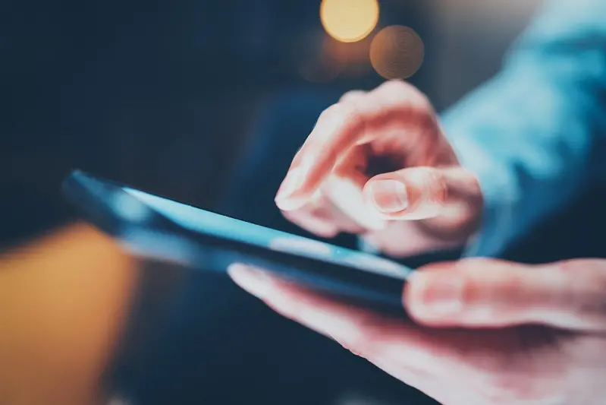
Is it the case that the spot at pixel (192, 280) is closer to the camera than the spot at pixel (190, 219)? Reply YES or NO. NO
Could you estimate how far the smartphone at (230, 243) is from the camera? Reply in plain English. Roughly 26.2 cm from the viewpoint.
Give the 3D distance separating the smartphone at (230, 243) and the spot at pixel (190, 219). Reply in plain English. About 1.7 cm, straight-line.
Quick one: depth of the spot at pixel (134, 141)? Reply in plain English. Around 37.2 cm.
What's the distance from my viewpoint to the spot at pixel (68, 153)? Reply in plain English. Maybe 33.5 cm.
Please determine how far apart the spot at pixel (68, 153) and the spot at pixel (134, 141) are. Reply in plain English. 4.4 cm
